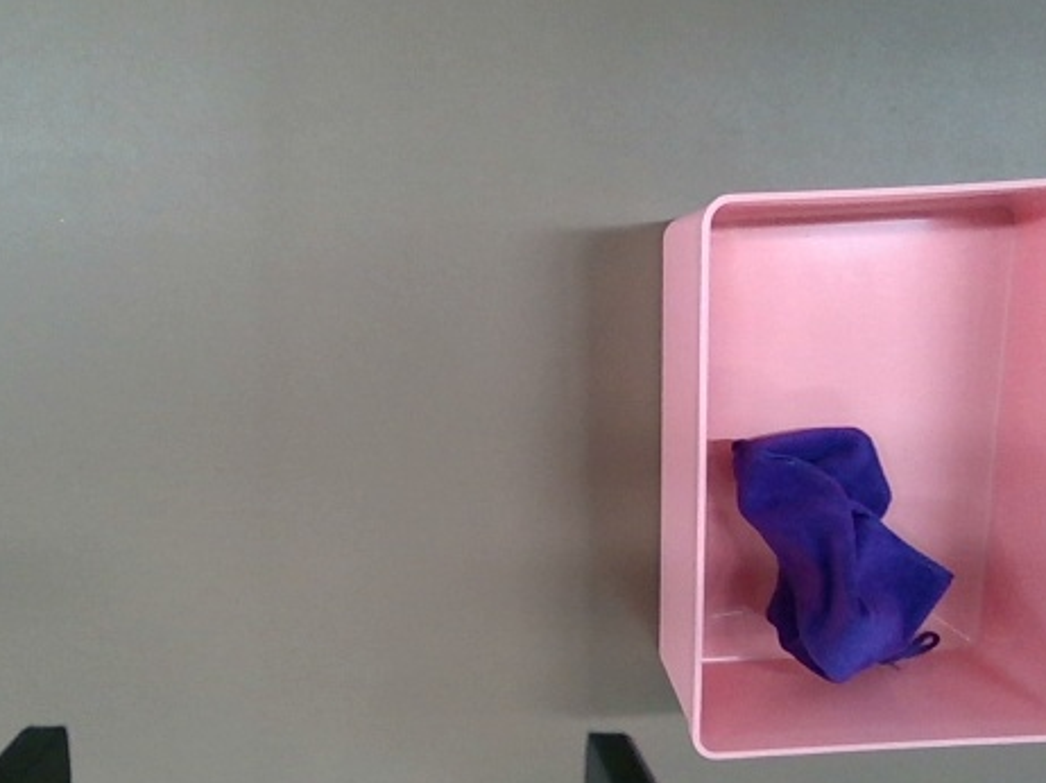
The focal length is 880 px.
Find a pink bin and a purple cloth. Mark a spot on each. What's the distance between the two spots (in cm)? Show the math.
Pink bin: pixel (929, 317), depth ≈ 55.8 cm
Purple cloth: pixel (854, 594), depth ≈ 53.1 cm
Offset in the image plane ≈ 18.3 cm
Depth offset = 55.8 − 53.1 = 2.7 cm
Distance = √(offset in the image plane² + depth offset²) = √(18.3² + 2.7²) = 18.5 cm
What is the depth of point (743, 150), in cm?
53.6
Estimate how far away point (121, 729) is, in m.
0.618
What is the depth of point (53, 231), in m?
0.545
